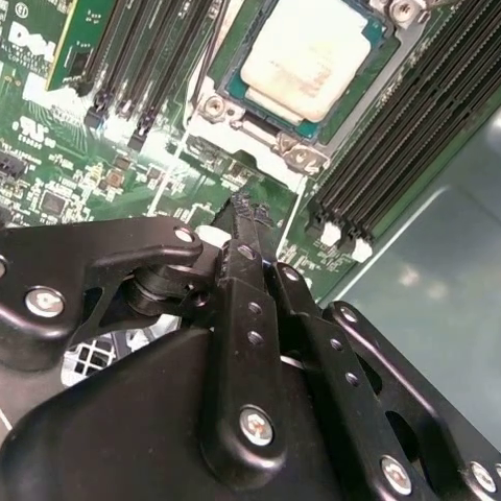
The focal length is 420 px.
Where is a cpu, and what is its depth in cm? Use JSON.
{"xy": [314, 57], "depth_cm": 16.9}
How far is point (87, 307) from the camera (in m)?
0.10
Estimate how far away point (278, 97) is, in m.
0.18
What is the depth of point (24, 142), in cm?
19.8
